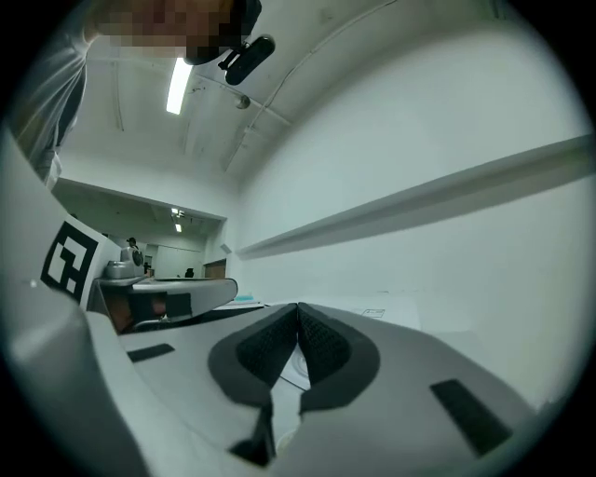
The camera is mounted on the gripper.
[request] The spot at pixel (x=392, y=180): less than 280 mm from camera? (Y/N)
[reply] N
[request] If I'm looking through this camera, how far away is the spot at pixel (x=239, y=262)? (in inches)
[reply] The depth is 83.8 in.
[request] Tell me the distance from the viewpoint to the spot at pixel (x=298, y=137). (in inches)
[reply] Depth: 50.4 in.
